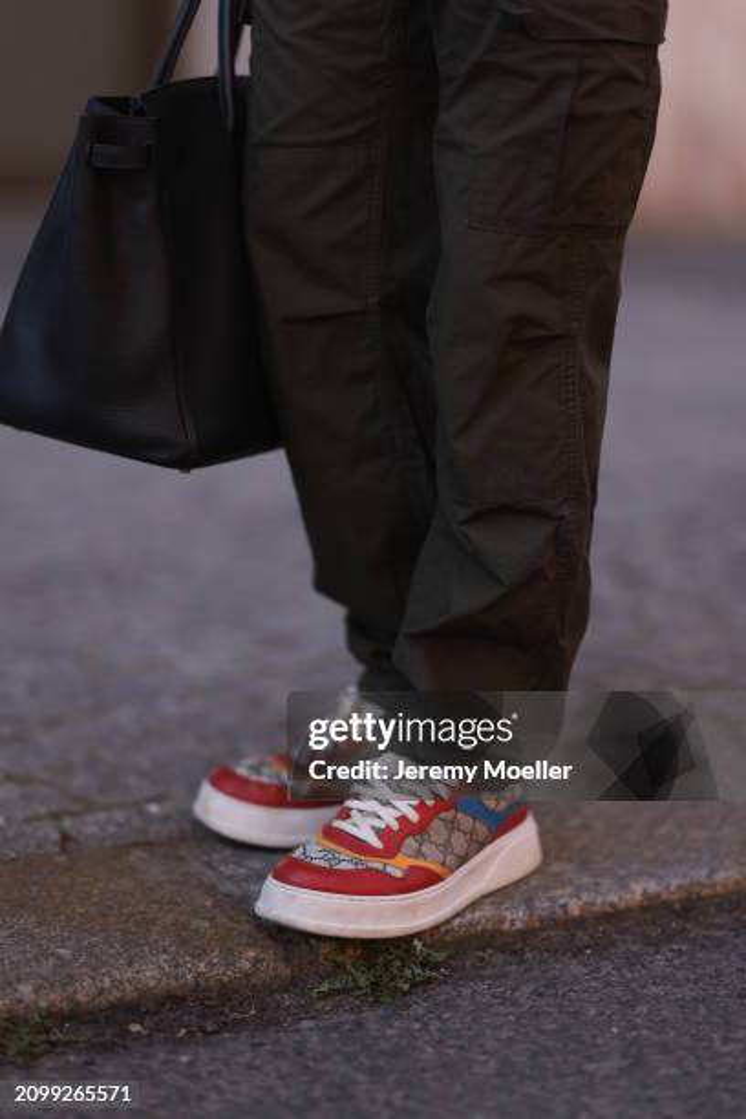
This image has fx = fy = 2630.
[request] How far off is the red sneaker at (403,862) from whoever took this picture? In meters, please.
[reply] 2.274 m
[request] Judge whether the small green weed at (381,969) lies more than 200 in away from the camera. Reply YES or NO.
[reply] NO
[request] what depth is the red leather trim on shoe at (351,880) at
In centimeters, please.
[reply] 224.8 cm
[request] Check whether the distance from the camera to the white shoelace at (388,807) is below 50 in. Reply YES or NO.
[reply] NO
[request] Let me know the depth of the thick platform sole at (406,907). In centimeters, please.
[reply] 225.4 cm
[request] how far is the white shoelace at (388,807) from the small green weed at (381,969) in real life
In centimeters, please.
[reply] 15.0 cm
